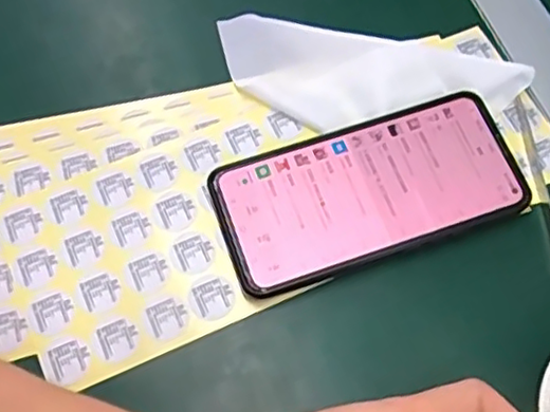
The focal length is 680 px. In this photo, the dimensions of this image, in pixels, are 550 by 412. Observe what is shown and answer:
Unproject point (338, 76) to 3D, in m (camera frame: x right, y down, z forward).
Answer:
(0.037, -0.076, 0.396)

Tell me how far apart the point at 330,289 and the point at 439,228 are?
6.5cm

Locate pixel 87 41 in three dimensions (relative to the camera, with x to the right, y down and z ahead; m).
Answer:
(-0.117, -0.102, 0.423)

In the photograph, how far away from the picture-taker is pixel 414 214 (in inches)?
13.82

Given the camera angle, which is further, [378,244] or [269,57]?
[269,57]

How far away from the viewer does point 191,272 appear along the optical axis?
1.154 ft

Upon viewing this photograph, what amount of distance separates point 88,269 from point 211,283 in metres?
0.064

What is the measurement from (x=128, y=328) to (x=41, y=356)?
0.044 metres

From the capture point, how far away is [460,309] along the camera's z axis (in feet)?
1.168

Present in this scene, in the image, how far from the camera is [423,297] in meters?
0.357

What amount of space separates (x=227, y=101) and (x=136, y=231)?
94mm

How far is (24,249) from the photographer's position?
1.162 ft

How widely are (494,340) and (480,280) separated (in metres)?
0.032

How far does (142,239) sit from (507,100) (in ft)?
0.729

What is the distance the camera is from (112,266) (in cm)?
35.2

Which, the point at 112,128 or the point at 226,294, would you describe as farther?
the point at 112,128

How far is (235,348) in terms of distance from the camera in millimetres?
336

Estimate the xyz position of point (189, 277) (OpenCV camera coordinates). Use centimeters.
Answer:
(-4.4, 3.7, 35.0)

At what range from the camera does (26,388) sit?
280mm

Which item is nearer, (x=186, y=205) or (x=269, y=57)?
(x=186, y=205)

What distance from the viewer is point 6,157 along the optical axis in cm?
38.0
